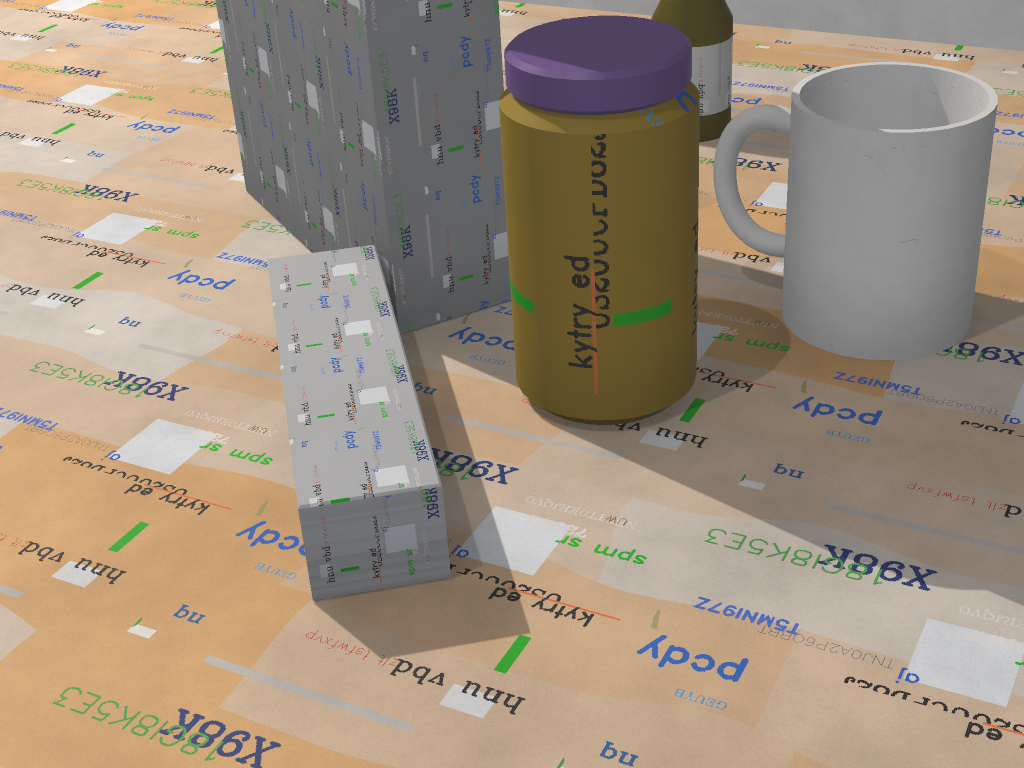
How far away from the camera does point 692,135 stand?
51.3cm

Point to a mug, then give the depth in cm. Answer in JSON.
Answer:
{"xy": [874, 205], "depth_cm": 55.6}

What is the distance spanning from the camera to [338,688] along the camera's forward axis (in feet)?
1.451

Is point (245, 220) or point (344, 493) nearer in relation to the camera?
point (344, 493)

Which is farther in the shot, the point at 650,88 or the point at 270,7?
the point at 270,7

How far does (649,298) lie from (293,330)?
5.37 inches

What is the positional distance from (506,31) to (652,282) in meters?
0.501

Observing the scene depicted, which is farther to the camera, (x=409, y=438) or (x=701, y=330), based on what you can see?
(x=701, y=330)

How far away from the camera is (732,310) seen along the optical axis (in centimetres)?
63.2

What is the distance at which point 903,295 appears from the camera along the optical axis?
22.58 inches

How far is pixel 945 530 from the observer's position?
492 mm

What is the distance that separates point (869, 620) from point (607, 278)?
15.0cm

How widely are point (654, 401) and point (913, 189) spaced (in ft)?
0.413

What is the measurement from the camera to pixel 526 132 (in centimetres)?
50.4

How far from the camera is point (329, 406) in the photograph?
0.509 m

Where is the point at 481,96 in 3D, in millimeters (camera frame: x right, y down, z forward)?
(-12, -117, 597)

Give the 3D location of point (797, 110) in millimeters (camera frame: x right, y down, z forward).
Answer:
(111, -106, 568)

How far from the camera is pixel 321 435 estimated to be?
49.3 centimetres

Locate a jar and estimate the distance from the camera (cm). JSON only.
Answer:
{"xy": [602, 215], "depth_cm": 50.8}
